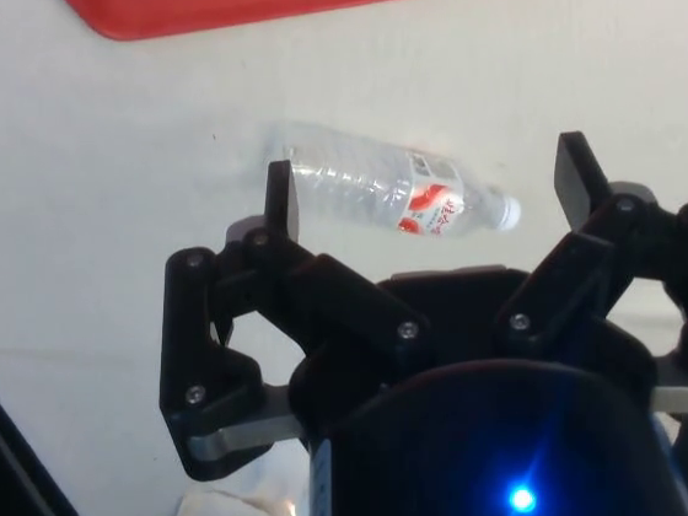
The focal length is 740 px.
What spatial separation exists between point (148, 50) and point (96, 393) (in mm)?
400

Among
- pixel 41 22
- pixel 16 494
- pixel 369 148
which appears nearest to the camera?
pixel 41 22

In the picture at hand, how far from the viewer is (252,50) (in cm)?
56.4

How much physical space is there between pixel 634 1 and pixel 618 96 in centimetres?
8.4

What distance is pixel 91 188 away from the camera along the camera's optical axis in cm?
62.0

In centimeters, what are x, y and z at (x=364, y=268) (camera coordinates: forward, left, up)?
(73.4, -2.0, -1.0)

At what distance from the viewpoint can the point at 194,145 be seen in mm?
610

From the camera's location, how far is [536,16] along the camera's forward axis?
589mm

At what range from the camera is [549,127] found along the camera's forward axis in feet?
2.168

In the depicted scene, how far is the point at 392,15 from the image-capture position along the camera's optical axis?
0.566 m

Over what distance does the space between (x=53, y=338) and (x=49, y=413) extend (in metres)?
0.120

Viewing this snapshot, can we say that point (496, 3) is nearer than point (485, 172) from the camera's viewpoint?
Yes

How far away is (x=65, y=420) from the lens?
2.666 ft

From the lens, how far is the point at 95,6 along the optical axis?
1.673ft

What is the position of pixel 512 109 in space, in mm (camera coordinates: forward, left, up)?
(642, -144, 126)

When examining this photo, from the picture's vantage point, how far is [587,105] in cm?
65.2

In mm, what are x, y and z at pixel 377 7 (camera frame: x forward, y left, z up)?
(559, -25, 185)

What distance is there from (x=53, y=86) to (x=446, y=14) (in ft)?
0.980

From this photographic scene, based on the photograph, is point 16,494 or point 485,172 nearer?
point 485,172

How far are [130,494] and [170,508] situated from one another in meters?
0.061

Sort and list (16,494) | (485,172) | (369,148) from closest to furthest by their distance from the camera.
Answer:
1. (369,148)
2. (485,172)
3. (16,494)

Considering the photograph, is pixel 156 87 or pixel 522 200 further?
pixel 522 200

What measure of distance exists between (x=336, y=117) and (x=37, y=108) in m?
0.230
